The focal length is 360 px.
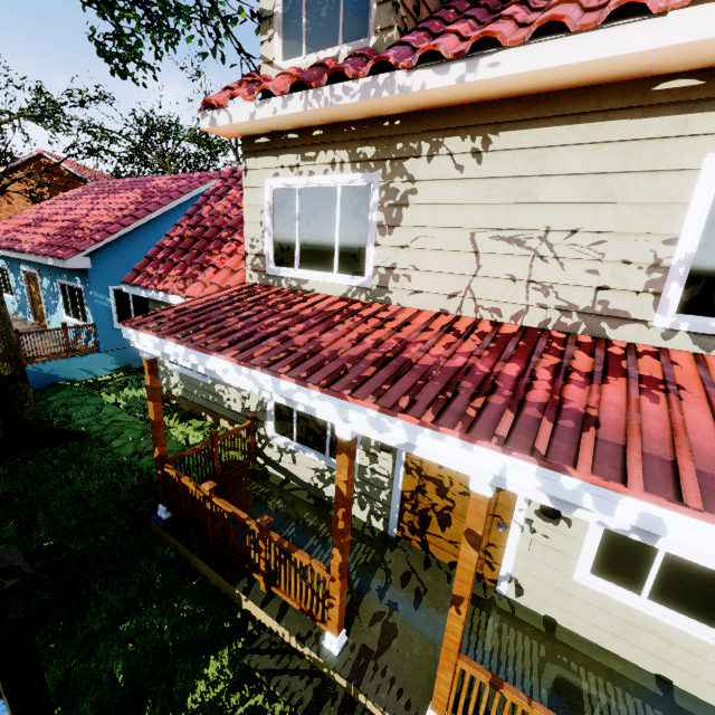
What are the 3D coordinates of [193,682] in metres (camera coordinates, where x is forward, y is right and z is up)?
(3.88, -1.78, -3.52)

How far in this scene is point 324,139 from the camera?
4.68 metres

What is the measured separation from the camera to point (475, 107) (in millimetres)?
3666

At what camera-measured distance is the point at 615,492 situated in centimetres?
192

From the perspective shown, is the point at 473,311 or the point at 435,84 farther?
the point at 473,311

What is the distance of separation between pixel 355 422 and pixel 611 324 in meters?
2.67

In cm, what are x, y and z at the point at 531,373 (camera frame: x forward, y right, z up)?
(295, 143, -13)

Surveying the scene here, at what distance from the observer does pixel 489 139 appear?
3652mm

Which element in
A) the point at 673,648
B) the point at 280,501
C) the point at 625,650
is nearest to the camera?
the point at 673,648

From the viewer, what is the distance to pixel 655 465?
2039mm

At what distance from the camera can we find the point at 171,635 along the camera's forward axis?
4281mm

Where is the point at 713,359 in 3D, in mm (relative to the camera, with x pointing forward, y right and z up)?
(3031, 3017, -14)

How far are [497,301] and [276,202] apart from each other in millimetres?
3592

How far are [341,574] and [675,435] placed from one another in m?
3.05

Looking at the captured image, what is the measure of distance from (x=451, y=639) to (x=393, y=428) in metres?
1.95

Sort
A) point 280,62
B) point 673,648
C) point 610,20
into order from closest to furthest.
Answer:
1. point 610,20
2. point 673,648
3. point 280,62

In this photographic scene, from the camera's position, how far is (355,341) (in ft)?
12.1

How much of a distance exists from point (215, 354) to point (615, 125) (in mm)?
4220

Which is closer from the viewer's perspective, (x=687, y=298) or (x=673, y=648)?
(x=687, y=298)

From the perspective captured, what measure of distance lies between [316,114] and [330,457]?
4.89 meters

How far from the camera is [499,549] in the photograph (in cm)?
460

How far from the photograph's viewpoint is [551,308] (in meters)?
3.69
